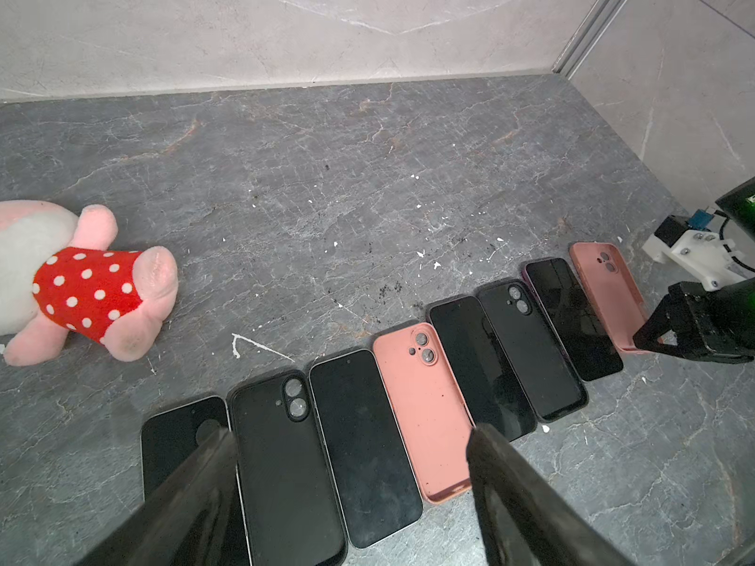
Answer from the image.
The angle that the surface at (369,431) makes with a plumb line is 88 degrees.
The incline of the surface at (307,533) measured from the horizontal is 3 degrees.
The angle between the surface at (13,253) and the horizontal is 28 degrees.
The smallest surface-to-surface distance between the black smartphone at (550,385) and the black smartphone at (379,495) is 6.1 inches.
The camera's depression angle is 60 degrees.
